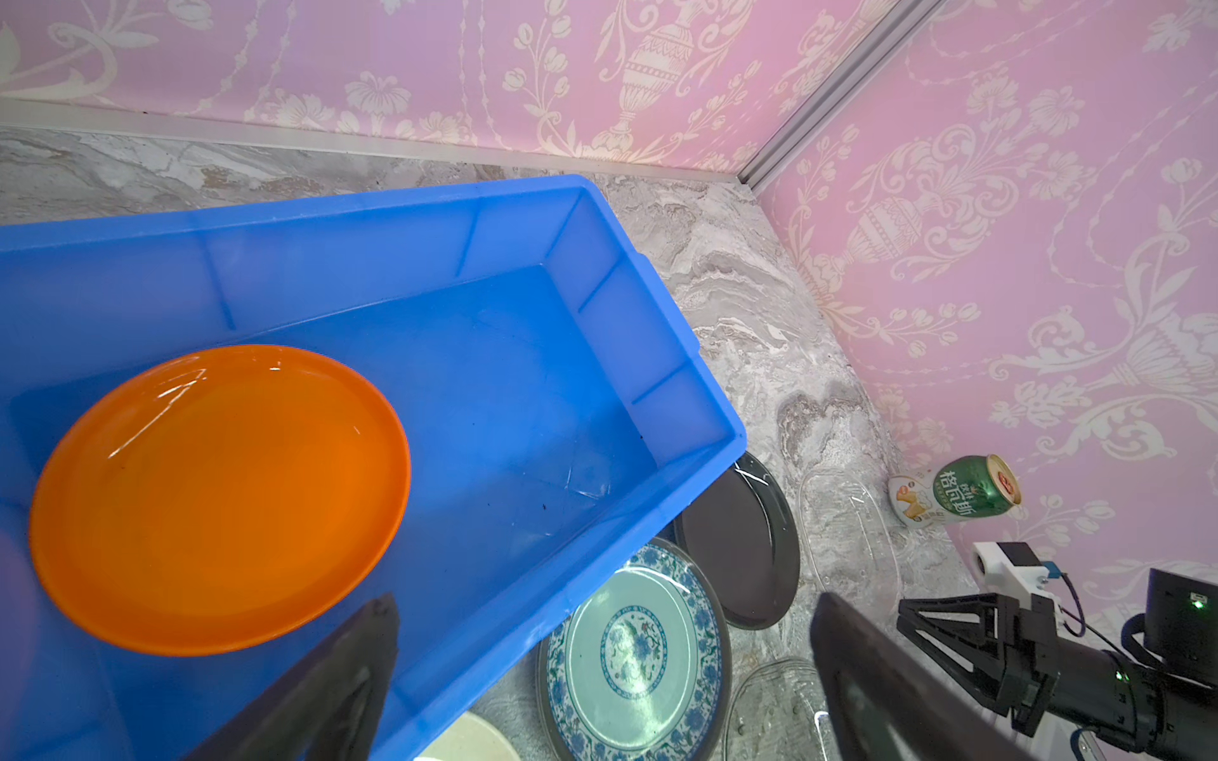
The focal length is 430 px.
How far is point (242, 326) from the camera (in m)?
0.26
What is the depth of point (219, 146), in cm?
31.5
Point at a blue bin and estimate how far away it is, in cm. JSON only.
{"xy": [488, 297], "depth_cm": 36.8}
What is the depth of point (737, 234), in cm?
63.2
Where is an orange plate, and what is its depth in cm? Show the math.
Location: (222, 493)
Opposite edges: (162, 365), (277, 636)
Size in pixels = sqrt((277 - 162)^2 + (636 - 365)^2) = 294 px
True size ≈ 14.2 cm
Depth = focal length * true size / size in pixels = 430 * 14.2 / 294 = 20.8 cm
